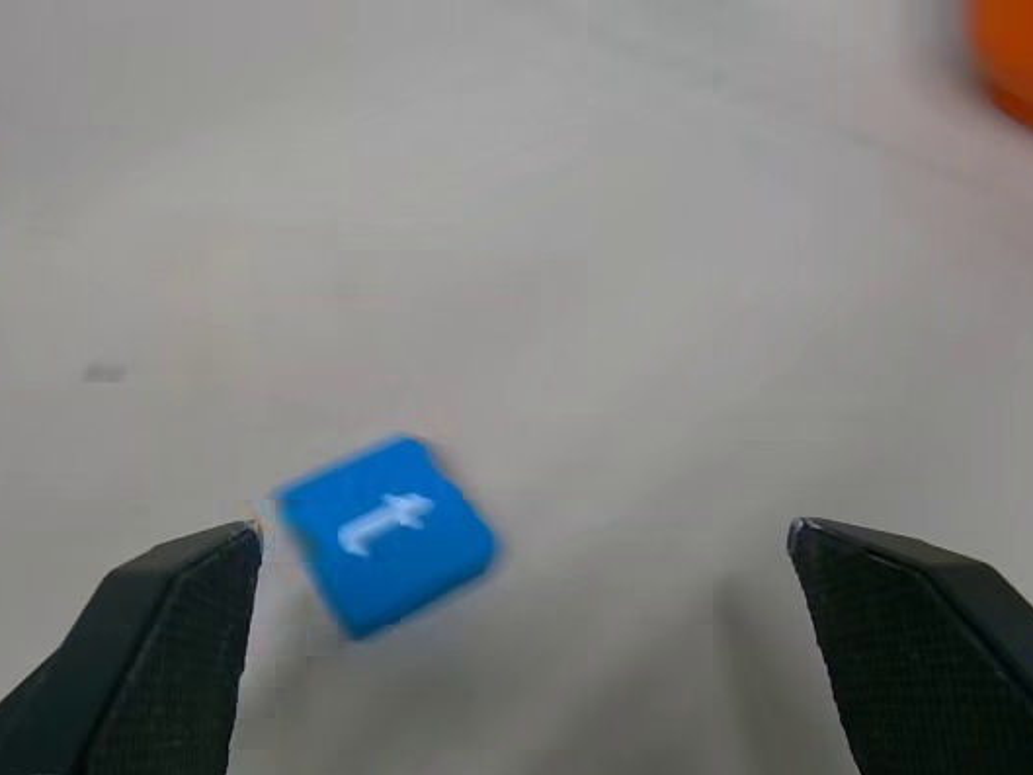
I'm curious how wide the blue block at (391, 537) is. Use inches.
Approx. 1.2 in.
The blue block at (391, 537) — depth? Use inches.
Approx. 5.4 in.
